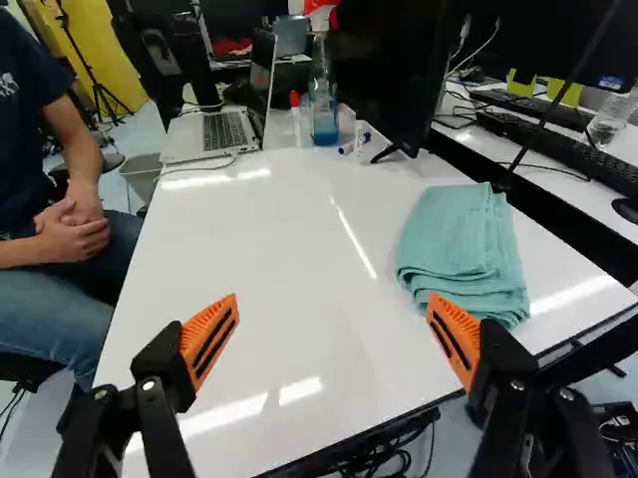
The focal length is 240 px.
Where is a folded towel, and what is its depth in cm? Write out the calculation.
Position in the image: (459, 249)
Opposite edges: (394, 263), (518, 254)
Size in pixels = sqrt((518 - 394)^2 + (263 - 254)^2) = 124 px
Physical size ≈ 14.6 cm
Distance = focal length * physical size / size in pixels = 240 * 14.6 / 124 = 28.3 cm
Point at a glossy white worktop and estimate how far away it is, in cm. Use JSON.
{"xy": [290, 228], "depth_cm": 37.6}
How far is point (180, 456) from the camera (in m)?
0.081
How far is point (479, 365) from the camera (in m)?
0.113
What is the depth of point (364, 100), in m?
0.582
